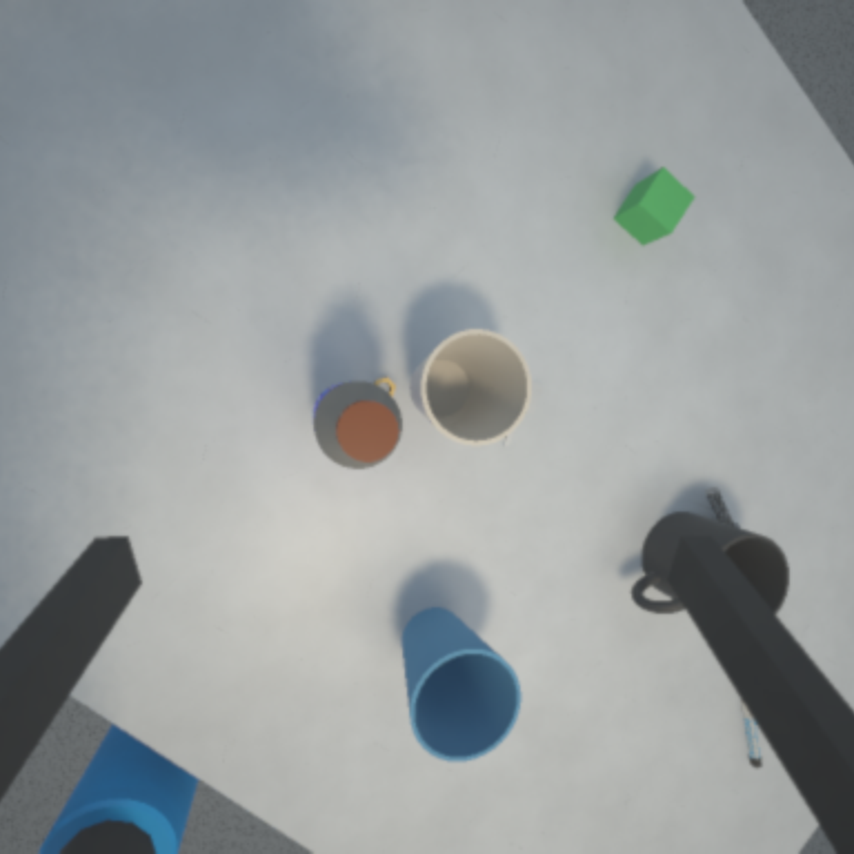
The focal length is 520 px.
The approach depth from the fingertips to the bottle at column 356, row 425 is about 15.8 cm.
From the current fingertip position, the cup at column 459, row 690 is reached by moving 3.2 cm right, 30.3 cm down and 19.7 cm forward.
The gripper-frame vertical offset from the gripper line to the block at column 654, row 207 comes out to 2.8 cm up.
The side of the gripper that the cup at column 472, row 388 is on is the right.
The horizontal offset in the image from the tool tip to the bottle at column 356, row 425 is 2.7 cm left.
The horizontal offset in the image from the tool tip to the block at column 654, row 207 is 19.2 cm right.
